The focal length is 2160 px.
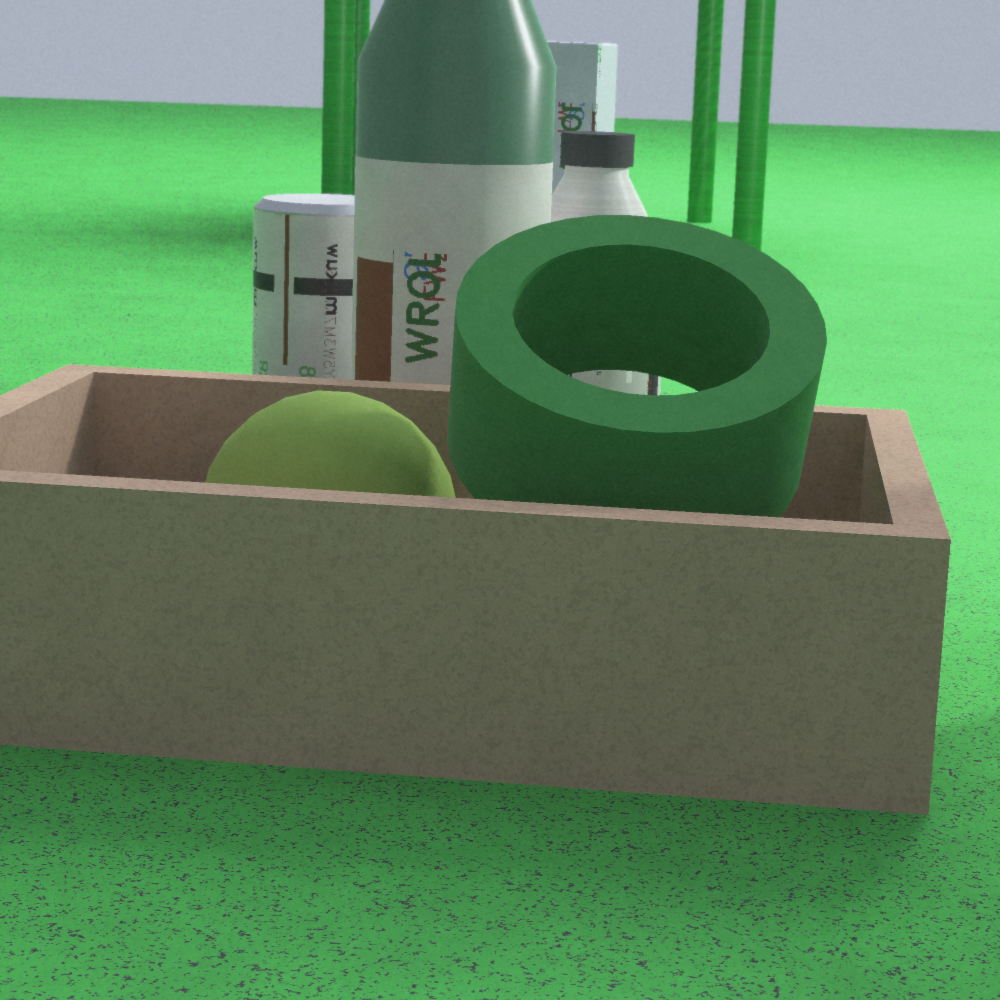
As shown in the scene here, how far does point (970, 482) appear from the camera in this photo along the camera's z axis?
1.010 m

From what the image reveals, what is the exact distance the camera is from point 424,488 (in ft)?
2.192

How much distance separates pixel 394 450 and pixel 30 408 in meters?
0.127

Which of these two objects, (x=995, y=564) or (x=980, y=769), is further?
(x=995, y=564)

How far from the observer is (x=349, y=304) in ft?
3.116

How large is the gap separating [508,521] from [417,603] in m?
0.034

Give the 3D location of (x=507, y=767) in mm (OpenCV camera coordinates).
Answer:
(2, 72, 584)

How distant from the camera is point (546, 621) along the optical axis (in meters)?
0.574

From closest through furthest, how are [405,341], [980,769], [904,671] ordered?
[904,671] < [980,769] < [405,341]

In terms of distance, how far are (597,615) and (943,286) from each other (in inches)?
51.97

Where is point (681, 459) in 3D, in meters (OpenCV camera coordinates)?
(0.050, -0.011, 0.600)

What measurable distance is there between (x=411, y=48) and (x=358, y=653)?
296 mm

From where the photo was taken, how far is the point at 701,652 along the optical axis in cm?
57.1

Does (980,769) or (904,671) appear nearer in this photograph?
(904,671)

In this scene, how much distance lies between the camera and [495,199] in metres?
0.803

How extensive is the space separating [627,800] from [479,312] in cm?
15.1

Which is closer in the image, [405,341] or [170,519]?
[170,519]

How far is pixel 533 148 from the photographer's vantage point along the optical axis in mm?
810

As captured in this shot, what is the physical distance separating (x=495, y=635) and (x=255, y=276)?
0.426 meters

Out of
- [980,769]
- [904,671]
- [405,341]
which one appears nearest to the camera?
[904,671]

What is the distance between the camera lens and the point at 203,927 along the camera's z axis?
0.485m

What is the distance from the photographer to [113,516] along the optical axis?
22.96 inches

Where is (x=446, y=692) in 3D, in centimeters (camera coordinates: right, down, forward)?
(-1.4, 5.2, 58.2)
